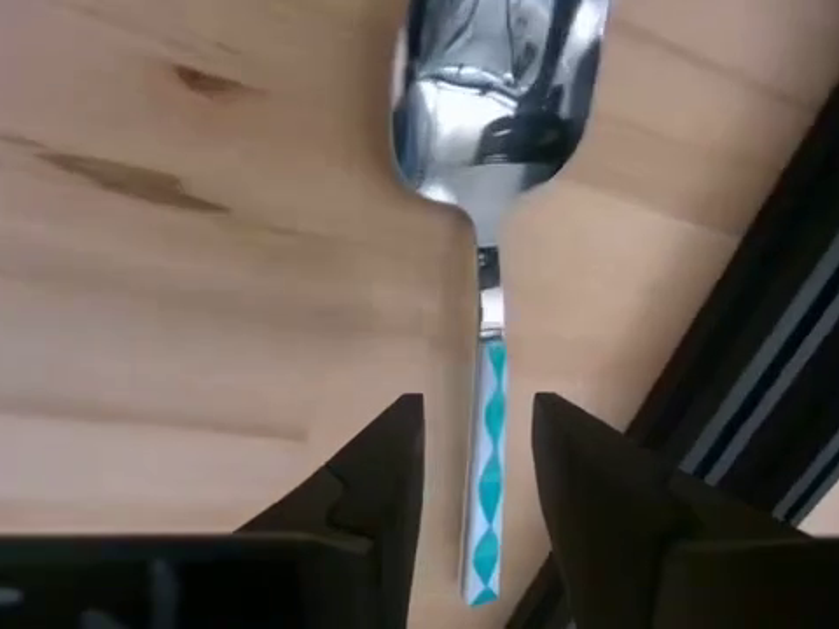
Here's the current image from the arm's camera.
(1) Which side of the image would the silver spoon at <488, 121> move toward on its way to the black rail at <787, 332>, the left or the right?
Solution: right
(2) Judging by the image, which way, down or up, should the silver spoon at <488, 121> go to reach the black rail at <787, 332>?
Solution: down
